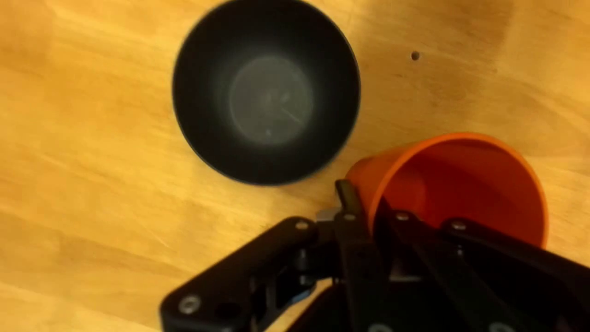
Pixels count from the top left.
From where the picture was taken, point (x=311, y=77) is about 370 mm away.
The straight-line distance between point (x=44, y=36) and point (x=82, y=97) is 80 mm.
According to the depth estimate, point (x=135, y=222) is 387 mm from the camera.
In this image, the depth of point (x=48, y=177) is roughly 389 mm.
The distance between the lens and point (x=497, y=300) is 77 mm.
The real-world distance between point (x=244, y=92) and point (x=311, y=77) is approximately 75 mm.
